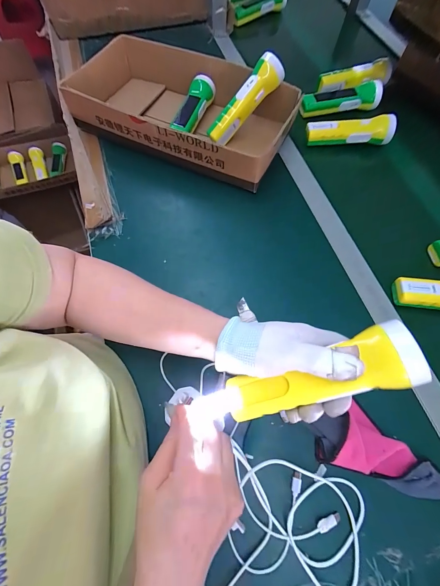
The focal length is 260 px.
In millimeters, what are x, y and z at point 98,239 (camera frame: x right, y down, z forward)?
(-215, -94, 457)

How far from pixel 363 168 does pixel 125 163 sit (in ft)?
1.737

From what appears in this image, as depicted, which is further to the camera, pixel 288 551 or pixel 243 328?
pixel 288 551

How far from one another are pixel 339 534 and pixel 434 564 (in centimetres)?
10.3

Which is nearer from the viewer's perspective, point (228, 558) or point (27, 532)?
point (27, 532)

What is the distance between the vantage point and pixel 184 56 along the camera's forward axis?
0.549 meters

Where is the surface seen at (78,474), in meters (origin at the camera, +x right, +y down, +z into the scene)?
(-0.111, 0.142, 0.202)

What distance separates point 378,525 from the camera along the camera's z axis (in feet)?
0.985

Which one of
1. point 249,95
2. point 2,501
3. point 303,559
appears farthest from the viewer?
point 249,95

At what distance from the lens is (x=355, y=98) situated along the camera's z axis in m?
0.572

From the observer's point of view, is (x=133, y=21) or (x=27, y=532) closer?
(x=27, y=532)

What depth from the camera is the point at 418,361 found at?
0.660 ft

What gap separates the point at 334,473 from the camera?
318 millimetres

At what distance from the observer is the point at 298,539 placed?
0.290 meters

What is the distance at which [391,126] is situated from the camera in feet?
1.719

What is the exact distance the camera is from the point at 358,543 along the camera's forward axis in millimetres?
292

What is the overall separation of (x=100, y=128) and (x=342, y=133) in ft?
1.610

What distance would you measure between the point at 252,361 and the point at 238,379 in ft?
0.131

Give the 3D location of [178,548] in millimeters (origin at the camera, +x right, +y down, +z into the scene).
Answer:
(-31, 188, 190)

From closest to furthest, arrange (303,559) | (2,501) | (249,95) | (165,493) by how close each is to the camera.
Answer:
(2,501)
(165,493)
(303,559)
(249,95)

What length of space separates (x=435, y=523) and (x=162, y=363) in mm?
375

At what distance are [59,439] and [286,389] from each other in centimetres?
18.8

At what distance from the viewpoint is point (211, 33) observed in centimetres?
72.3
